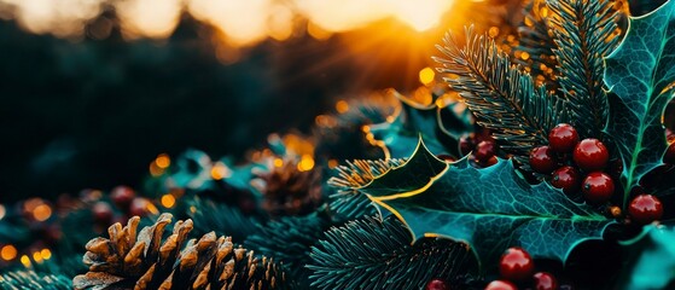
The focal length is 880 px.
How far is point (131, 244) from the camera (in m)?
0.27
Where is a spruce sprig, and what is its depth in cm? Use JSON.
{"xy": [500, 93], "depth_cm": 27.0}
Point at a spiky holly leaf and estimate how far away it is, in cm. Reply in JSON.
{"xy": [484, 208], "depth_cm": 24.0}
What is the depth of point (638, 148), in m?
0.25
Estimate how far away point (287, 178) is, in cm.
36.9
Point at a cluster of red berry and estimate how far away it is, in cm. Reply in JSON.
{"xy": [589, 167], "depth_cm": 25.1}
